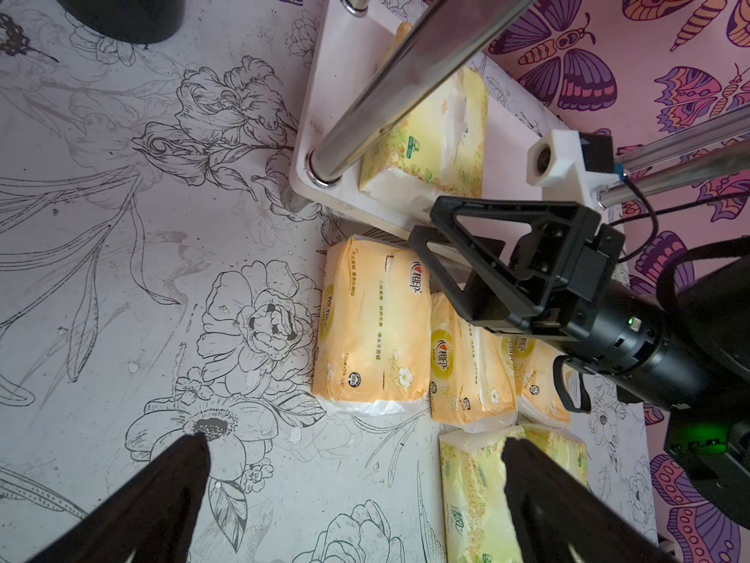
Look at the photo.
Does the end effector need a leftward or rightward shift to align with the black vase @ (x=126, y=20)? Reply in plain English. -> Aligning the TCP with the black vase @ (x=126, y=20) requires a shift to the left.
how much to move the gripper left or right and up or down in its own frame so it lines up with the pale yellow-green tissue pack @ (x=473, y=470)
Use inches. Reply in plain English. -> To line the gripper up with the pale yellow-green tissue pack @ (x=473, y=470) in its own frame, it should move 4.3 inches to the right and 8.0 inches down.
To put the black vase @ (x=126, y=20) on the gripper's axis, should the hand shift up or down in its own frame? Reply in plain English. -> In the gripper's frame, the vertical direction toward the black vase @ (x=126, y=20) is up.
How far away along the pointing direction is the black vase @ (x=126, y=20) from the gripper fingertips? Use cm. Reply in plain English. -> The remaining forward travel before the fingers are even with the black vase @ (x=126, y=20) is 21.1 centimetres.
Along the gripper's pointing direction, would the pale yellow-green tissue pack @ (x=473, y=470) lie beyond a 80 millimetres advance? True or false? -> true
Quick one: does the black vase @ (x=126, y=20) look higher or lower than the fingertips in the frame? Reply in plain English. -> The black vase @ (x=126, y=20) is higher in the frame.
